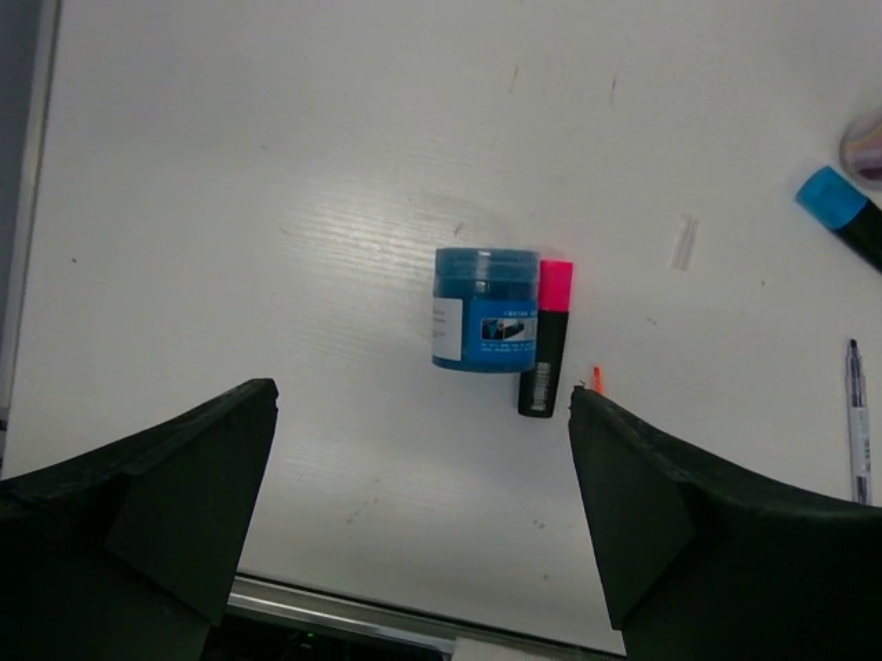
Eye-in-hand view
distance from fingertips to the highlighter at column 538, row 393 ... 22 centimeters
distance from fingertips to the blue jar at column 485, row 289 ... 16 centimeters
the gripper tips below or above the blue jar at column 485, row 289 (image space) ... below
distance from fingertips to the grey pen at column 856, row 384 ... 36 centimeters
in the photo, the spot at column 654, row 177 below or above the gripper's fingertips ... above
